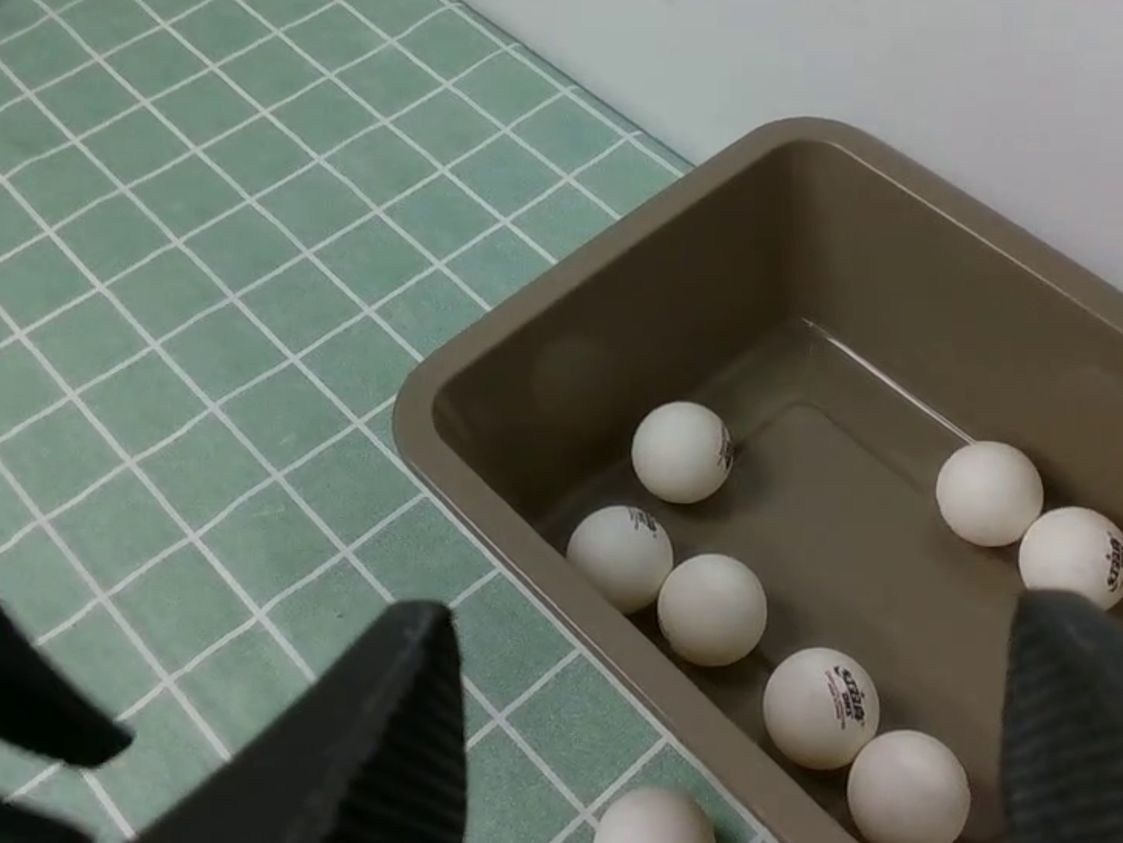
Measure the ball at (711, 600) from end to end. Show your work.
Actual size ≈ 4.1 cm
Opposite edges: (711, 555), (711, 666)
Size in pixels = 666 - 555 = 111 px
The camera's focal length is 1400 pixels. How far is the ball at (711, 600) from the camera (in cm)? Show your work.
Distance = focal length · actual size / size in pixels = 1400 · 4.1 / 111 = 51.7 cm
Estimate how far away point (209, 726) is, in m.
0.52
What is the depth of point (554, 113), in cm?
73.9
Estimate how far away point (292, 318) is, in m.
0.65
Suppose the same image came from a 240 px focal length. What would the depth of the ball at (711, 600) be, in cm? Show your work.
Distance = focal length · actual size / size in pixels = 240 · 4.1 / 111 = 8.9 cm
